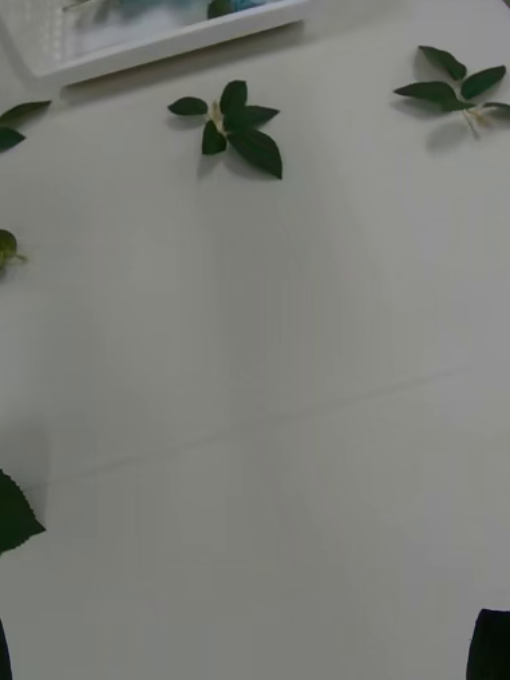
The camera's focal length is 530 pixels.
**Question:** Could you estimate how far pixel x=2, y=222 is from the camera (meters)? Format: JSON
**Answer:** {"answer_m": 0.552}

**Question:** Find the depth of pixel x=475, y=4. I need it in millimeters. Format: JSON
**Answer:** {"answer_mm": 601}

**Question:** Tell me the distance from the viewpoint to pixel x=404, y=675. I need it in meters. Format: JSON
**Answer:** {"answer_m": 0.304}

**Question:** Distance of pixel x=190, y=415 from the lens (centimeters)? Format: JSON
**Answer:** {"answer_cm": 40.7}

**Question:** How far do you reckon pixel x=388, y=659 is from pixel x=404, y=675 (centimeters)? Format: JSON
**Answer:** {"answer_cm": 1.2}

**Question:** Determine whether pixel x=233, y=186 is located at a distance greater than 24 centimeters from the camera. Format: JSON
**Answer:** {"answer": true}

